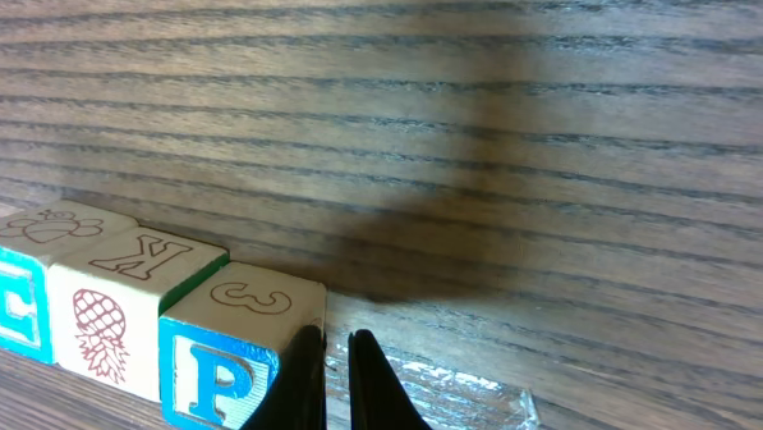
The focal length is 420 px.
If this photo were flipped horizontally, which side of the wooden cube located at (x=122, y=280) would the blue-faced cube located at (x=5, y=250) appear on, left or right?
right
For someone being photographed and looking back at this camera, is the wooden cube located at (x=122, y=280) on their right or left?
right
